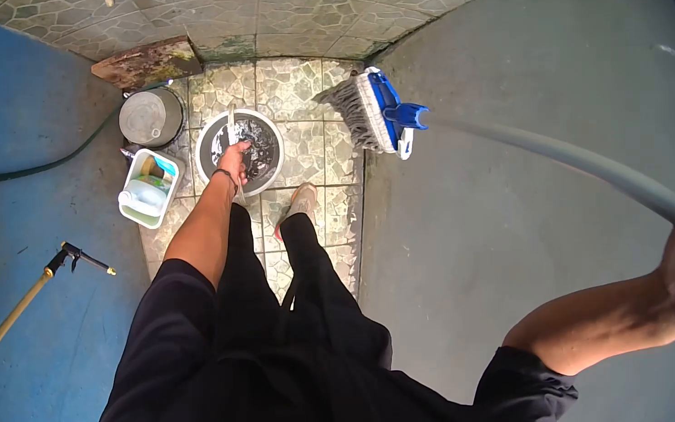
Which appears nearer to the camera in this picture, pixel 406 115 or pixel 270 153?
pixel 406 115

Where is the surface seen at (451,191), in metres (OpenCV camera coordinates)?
(0.318, -0.056, 0.735)

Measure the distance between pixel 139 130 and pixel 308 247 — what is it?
78.7 centimetres

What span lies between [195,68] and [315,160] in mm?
686

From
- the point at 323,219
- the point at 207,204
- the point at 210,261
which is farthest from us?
the point at 323,219

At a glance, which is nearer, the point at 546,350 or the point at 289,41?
the point at 546,350

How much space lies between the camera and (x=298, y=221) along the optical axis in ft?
3.682

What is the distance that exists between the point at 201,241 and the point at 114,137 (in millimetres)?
913

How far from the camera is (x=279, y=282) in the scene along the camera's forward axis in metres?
1.357

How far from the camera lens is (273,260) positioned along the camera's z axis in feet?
4.390

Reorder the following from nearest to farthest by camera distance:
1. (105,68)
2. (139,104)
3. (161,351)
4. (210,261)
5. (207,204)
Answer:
(161,351) < (210,261) < (207,204) < (105,68) < (139,104)

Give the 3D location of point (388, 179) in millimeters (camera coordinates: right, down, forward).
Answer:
(204, -126, 1107)

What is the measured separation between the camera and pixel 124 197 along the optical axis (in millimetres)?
797

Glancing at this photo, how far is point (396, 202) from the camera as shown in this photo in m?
1.062

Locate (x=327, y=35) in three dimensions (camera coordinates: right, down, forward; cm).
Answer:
(-2.0, -62.4, 86.2)

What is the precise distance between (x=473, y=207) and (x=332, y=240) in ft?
2.845

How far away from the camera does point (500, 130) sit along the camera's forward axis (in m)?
0.530

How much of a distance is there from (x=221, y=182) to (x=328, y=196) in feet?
2.896

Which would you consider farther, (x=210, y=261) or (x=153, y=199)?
(x=153, y=199)

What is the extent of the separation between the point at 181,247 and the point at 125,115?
84.0cm

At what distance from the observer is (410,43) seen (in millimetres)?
832

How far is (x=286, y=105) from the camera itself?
1.175m

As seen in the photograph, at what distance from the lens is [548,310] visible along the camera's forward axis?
0.237 meters
